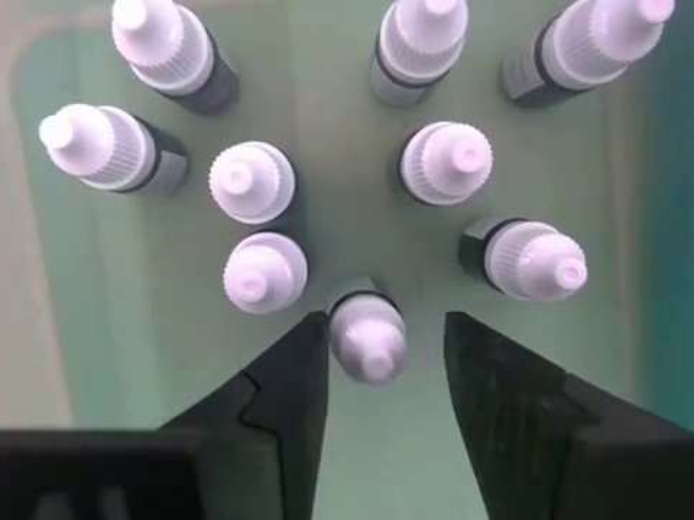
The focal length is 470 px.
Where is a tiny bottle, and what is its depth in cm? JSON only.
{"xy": [107, 149], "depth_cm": 9.3}
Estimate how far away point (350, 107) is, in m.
0.131
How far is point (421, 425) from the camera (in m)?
0.142
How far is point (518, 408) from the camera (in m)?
0.069
